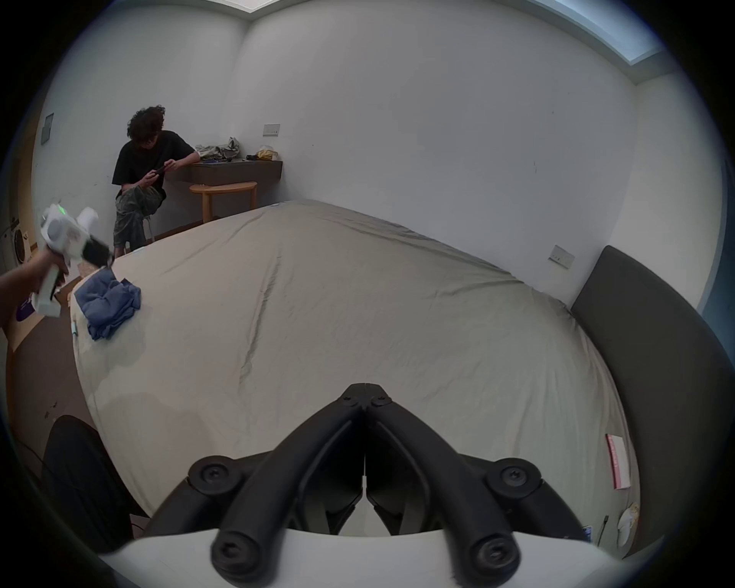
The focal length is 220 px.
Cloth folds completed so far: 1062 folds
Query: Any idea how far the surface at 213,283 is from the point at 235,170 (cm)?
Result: 100.4 centimetres
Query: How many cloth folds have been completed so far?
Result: 1062 folds
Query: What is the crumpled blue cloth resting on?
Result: The crumpled blue cloth is on the bed, near its left edge.
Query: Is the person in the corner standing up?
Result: No, the person in the corner is sitting down.
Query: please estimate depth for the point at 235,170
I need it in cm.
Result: 103.5 centimetres
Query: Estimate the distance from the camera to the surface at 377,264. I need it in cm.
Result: 77.8 centimetres
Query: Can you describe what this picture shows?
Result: A fisheye view over black gripper jaws shows a bed with a pale sheet and dark headboard, a curly-haired person sitting in the far corner by a desk and wooden stool, and a hand at the left holding a white device.
